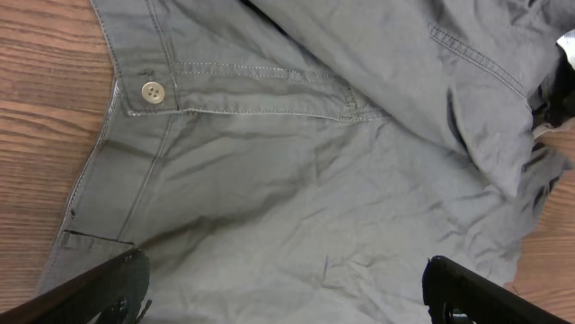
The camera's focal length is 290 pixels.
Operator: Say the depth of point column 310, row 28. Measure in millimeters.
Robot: 242 mm.
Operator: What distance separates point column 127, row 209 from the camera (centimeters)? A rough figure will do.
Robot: 23 cm.
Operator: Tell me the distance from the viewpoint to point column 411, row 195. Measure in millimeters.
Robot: 317 mm.
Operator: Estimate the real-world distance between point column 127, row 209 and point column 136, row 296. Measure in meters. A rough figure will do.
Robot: 0.16 m.
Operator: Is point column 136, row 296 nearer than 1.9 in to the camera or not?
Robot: Nope.
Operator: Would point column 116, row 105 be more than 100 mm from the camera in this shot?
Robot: Yep.
